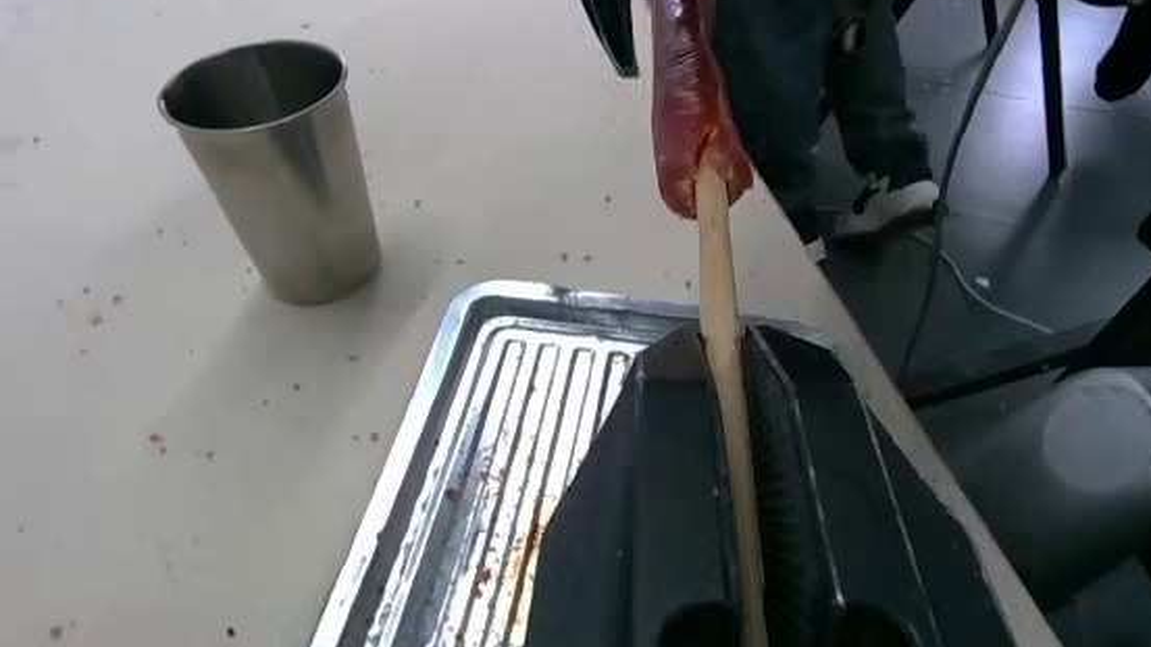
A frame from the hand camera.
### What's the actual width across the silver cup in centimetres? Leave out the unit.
5.3

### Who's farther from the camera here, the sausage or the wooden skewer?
sausage

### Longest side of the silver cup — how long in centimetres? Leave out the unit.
9.5

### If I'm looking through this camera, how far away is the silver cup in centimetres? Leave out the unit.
30.2

